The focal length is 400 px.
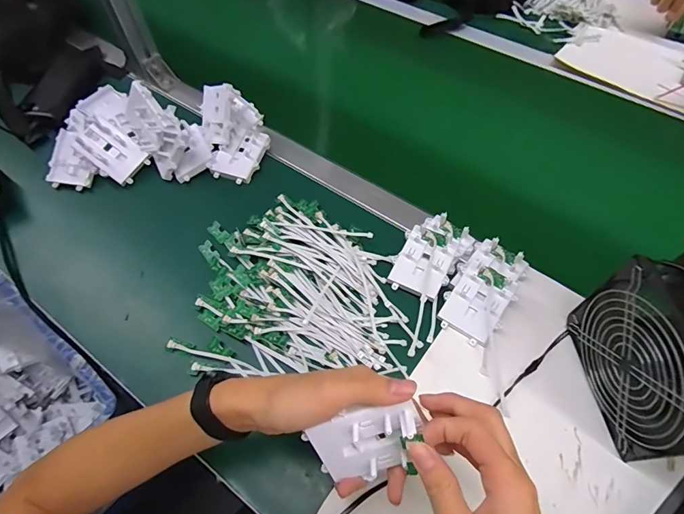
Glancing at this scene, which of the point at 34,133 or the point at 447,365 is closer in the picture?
the point at 447,365

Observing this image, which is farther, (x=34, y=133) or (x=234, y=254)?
(x=34, y=133)

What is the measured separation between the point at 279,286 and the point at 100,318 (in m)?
0.209

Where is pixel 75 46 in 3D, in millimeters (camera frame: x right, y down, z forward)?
(-472, -372, 736)

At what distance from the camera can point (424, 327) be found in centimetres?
45.3

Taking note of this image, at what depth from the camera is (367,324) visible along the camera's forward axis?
1.485 feet

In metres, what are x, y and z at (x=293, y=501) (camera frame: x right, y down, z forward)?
(-0.045, 0.226, 0.367)

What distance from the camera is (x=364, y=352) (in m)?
0.432

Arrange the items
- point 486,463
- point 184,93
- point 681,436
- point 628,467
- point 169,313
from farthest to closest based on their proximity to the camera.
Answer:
1. point 184,93
2. point 169,313
3. point 628,467
4. point 681,436
5. point 486,463

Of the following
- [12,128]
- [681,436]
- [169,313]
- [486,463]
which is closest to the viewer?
[486,463]

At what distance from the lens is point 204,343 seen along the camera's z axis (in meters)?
0.447

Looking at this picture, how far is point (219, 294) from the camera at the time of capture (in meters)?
0.471

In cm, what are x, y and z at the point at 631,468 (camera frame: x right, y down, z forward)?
(27.6, 20.2, 37.4)

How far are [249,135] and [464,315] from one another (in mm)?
391

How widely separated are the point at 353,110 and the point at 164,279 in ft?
2.763

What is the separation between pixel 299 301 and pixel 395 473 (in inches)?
8.72

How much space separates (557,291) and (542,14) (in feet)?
1.994

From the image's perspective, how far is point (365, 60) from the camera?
1077 millimetres

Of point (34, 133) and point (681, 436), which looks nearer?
point (681, 436)

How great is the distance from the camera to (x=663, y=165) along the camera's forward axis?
0.939m

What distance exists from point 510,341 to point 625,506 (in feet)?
0.570

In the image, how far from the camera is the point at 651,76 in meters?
0.679

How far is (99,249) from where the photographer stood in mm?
524
